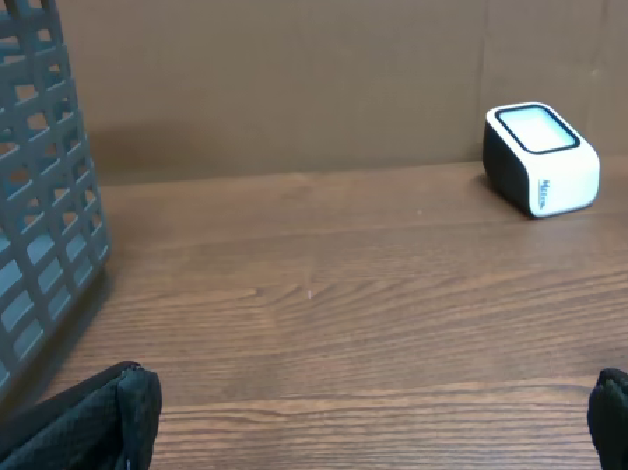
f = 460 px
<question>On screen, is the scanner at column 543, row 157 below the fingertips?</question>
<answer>No.</answer>
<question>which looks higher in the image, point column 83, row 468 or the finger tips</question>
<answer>The finger tips.</answer>
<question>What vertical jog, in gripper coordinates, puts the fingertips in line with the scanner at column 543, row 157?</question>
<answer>6.8 cm down.</answer>
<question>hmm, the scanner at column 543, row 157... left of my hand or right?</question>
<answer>Right.</answer>
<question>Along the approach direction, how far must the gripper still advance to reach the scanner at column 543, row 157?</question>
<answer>38.2 cm.</answer>
